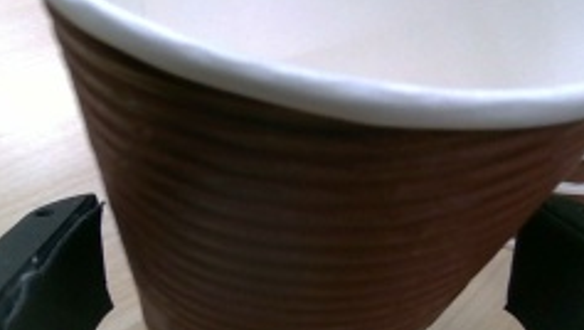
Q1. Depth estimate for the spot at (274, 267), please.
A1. 6.8 centimetres.

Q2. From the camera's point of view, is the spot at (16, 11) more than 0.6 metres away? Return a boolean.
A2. False

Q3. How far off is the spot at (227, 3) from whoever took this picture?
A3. 9.8 centimetres.

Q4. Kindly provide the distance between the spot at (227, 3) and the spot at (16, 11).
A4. 21.0 centimetres.

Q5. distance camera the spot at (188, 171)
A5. 6.0 centimetres.

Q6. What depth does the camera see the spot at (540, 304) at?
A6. 8.6 centimetres.

